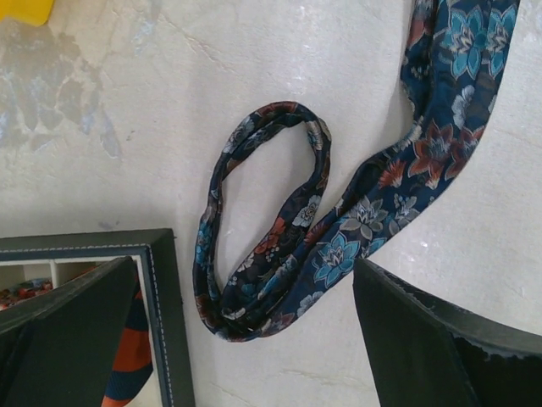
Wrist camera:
Q1. From this vantage point, how far off is the point at (157, 193)?
A. 0.869 meters B. 0.265 meters C. 0.585 meters D. 0.394 meters
A1. B

Q2. The point at (191, 381) is further than the point at (439, 139) by how much?
A. 0.064 meters B. 0.113 meters
A2. A

Q3. Please verify whether the lens is less than 0.1 meters from the point at (71, 269).
A. Yes B. No
A3. B

Q4. Please tell me the depth of the point at (481, 376) as seen from the camera.
A. 0.091 meters B. 0.044 meters C. 0.064 meters D. 0.031 meters
A4. C

